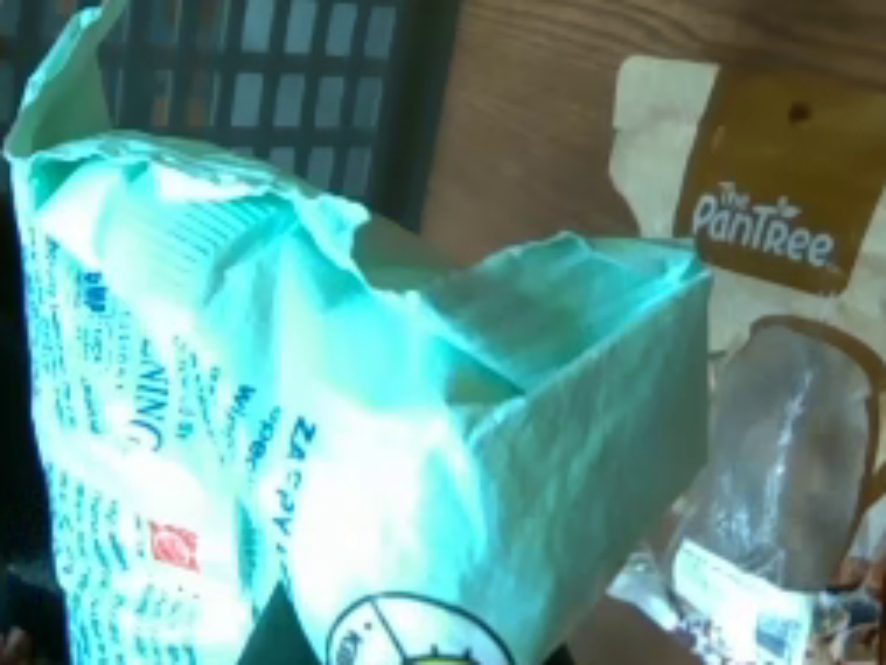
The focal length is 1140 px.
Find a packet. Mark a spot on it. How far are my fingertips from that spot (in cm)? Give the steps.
Where the fingertips would meet: pixel (444, 635), depth ≈ 9.5 cm
Packet: pixel (863, 201), depth ≈ 34.1 cm
Ahead = object depth - fingertip depth = 34.1 - 9.5 = 24.6 cm
Right of the fingertips ≈ 12.6 cm
Down from the fingertips ≈ -4.0 cm
Straight-line distance = sqrt(ahead^2 + right^2 + down^2) = sqrt(24.6^2 + 12.6^2 + (-4.0)^2) = 27.9 cm
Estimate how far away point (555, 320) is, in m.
0.08
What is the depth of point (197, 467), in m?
0.10
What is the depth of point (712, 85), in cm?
38.8
